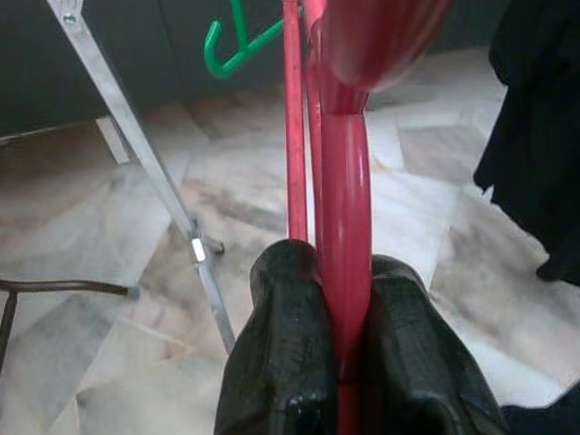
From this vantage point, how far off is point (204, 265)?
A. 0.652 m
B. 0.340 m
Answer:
A
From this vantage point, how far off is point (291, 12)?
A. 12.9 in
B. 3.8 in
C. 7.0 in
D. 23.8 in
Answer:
C
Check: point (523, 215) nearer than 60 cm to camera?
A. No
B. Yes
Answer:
A
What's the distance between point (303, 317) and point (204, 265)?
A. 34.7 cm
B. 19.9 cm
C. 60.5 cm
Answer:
C
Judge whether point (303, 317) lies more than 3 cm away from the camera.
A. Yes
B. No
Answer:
A
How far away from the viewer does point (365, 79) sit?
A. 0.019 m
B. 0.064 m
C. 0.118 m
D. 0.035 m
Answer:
B
